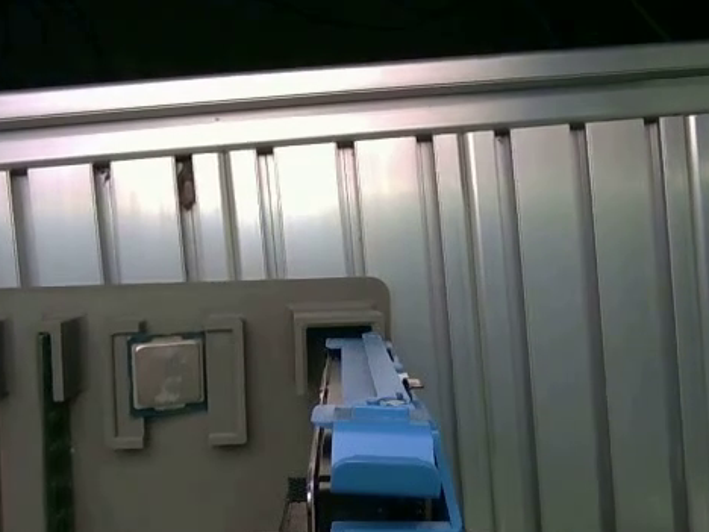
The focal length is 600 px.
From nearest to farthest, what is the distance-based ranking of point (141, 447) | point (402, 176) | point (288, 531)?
point (288, 531) < point (141, 447) < point (402, 176)

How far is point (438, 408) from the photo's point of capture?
305 mm

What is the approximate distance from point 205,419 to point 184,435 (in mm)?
13

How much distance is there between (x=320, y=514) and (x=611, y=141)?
0.880 ft

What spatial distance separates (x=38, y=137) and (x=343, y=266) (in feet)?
0.527

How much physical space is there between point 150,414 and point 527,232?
0.206 metres

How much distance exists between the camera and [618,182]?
312mm

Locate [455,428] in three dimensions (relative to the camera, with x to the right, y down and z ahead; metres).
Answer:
(0.051, 0.083, 0.306)

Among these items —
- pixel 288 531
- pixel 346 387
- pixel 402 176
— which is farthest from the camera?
pixel 402 176

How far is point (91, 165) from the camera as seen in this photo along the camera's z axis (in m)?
0.286

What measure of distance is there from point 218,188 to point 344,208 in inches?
2.47

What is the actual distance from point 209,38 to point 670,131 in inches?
32.38

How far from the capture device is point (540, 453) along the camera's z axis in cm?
31.0

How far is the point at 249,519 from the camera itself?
286mm

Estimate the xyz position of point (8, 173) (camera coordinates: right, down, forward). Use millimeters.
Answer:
(-168, -45, 283)

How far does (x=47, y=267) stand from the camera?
285mm

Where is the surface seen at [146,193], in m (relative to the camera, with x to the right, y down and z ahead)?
(-0.102, -0.036, 0.289)

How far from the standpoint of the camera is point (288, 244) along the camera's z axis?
29.6 cm

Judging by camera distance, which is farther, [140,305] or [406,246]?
[406,246]

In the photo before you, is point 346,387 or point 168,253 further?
point 168,253

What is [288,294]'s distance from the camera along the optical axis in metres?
0.287

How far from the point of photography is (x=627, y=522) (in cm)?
31.4
